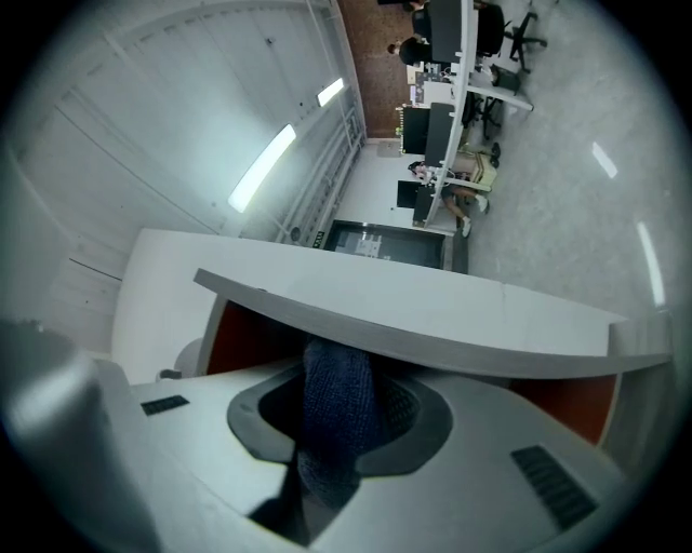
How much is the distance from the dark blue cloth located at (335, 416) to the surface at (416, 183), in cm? 290.1 centimeters
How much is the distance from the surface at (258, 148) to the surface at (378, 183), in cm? 282.7 centimeters
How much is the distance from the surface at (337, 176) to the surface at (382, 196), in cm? 114.6 centimeters
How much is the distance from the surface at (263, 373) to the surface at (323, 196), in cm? 369.2 centimeters
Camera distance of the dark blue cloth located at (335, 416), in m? 0.066 meters
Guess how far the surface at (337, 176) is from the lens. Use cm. 353.1 centimeters
